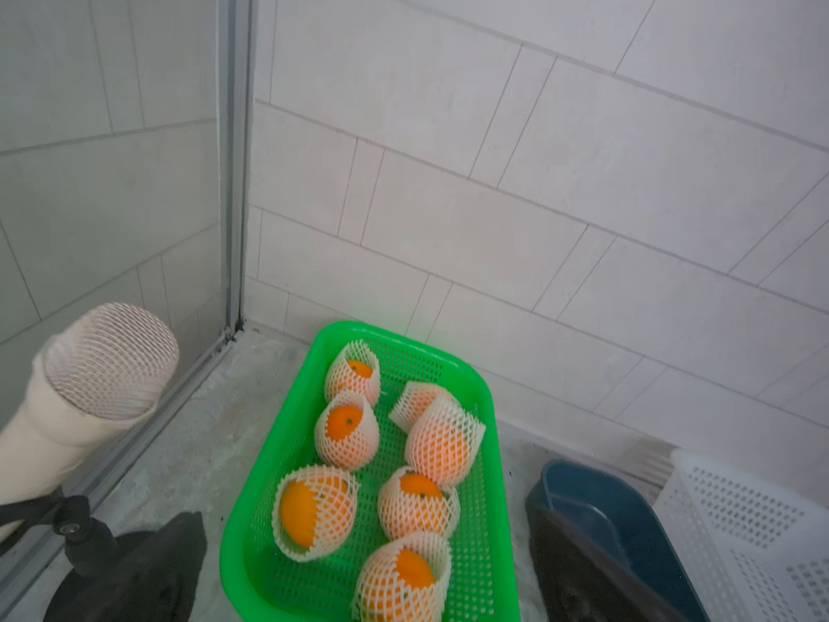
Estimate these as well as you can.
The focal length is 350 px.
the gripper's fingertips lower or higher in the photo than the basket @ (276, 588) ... higher
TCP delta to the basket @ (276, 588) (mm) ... left 93, down 287, forward 133
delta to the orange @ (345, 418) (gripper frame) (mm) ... left 30, down 196, forward 261
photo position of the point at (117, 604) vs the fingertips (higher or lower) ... lower
